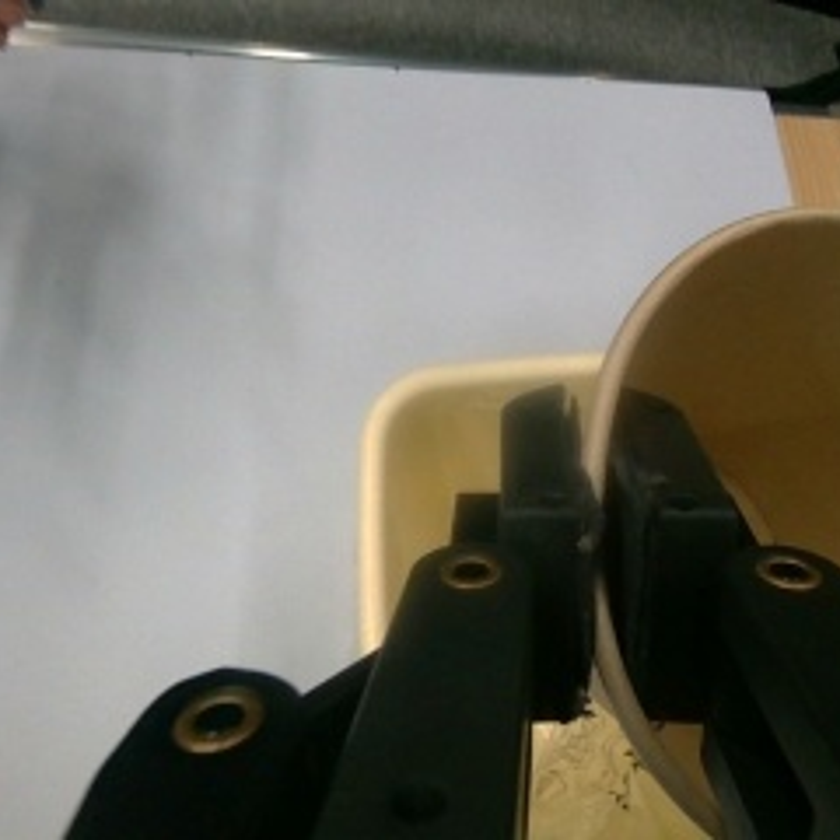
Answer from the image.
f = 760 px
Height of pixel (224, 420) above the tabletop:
0.0 cm
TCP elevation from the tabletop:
26.9 cm
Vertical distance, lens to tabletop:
37.4 cm
